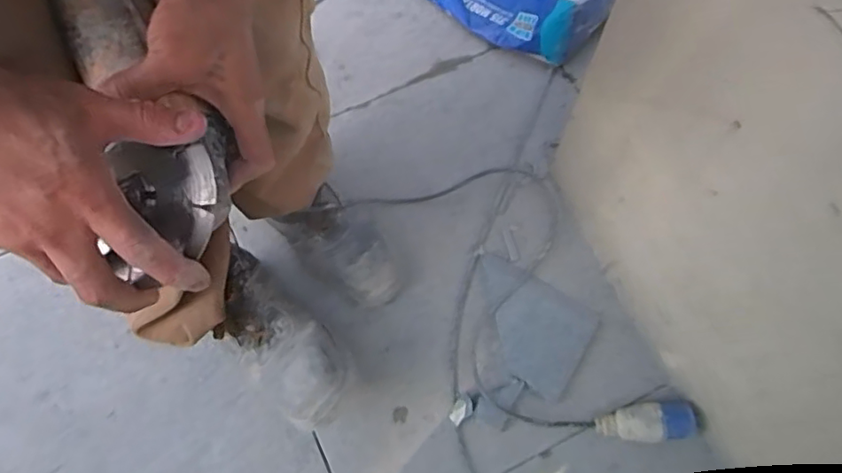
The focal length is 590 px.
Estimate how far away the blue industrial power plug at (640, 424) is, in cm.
74.9
